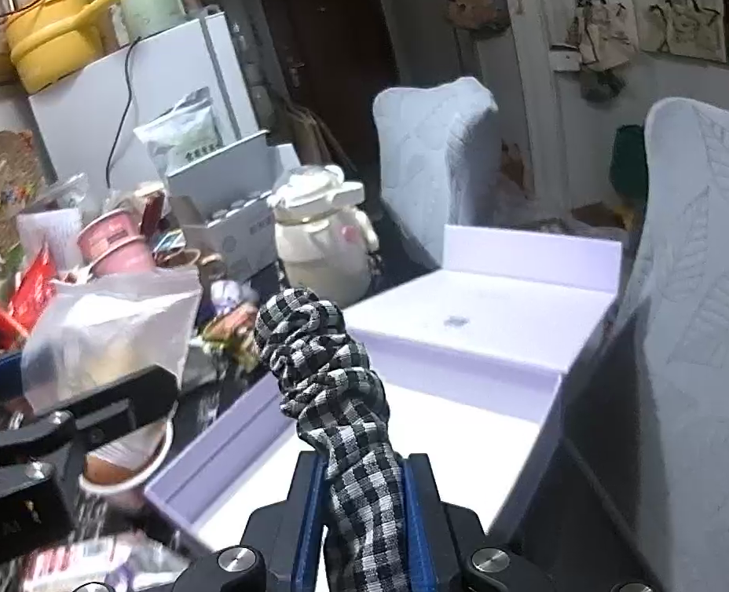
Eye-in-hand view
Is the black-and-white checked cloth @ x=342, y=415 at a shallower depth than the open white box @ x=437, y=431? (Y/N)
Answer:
Y.
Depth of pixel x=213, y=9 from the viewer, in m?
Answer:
About 0.979 m.
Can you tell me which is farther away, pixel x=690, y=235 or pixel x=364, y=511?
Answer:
Pixel x=690, y=235.
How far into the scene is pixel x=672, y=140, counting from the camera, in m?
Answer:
About 0.431 m.
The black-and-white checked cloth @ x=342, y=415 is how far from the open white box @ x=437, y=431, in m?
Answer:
About 0.264 m.
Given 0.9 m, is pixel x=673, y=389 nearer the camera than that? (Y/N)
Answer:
Y.
